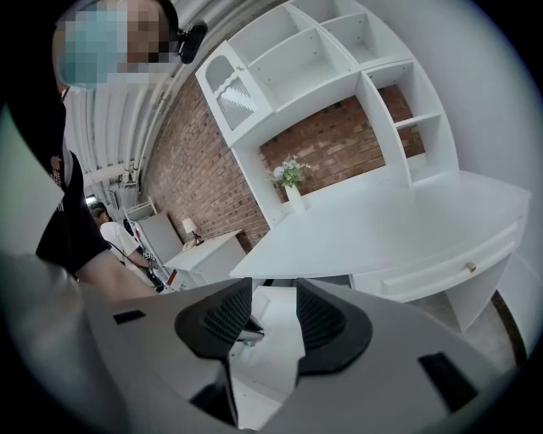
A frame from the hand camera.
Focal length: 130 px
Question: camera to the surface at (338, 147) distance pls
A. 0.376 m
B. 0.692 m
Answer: B.

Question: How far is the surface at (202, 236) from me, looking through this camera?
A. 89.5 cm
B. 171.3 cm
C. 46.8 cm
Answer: B.

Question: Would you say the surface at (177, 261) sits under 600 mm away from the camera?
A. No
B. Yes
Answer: A.

